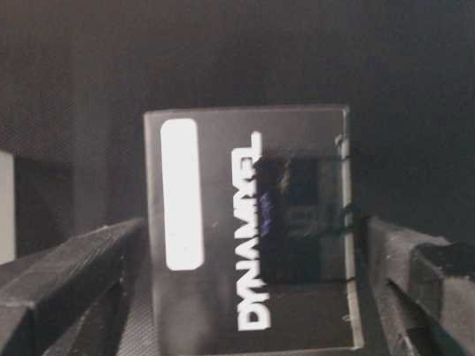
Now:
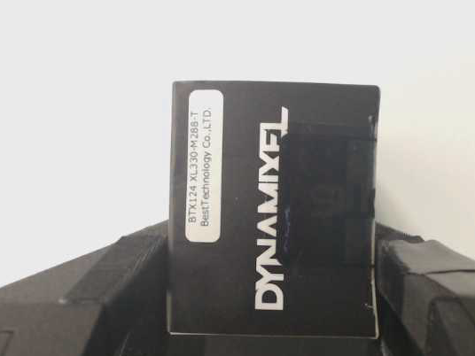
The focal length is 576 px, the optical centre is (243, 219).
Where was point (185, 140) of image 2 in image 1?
moved
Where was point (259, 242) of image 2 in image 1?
moved
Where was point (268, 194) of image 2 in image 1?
moved
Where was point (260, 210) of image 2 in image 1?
moved
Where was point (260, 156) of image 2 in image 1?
moved
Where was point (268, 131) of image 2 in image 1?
moved
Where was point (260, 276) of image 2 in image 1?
moved
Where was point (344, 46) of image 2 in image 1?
out of view
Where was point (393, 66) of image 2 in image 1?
out of view
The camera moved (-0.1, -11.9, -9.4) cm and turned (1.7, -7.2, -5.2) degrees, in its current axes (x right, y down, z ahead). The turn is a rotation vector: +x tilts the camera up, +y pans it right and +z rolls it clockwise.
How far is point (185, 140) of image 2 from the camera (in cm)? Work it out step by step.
Same point in image 1: it moved, so can't triangulate
Depth ≈ 13.9 cm
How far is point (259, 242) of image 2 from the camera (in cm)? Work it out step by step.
Same point in image 1: it moved, so can't triangulate
Depth ≈ 13.8 cm
